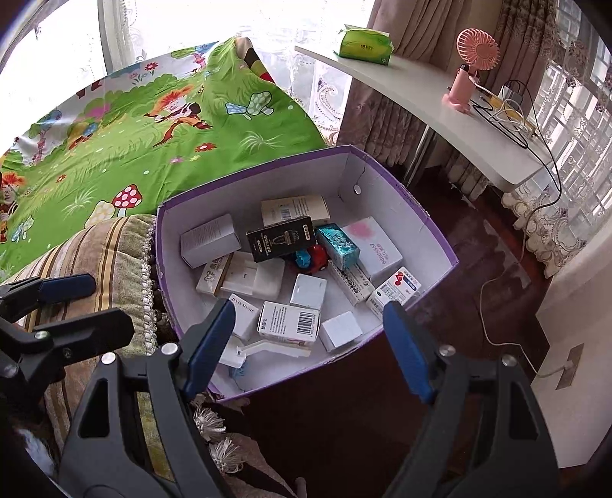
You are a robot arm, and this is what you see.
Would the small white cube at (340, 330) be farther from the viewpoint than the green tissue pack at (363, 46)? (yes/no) No
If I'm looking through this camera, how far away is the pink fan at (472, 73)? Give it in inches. 11.1 inches
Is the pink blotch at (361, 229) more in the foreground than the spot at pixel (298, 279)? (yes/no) No
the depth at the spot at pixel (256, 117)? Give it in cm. 38.3 centimetres
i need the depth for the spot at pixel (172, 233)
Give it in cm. 27.9 centimetres
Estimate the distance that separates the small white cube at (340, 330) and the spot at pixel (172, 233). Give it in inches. 9.8 inches
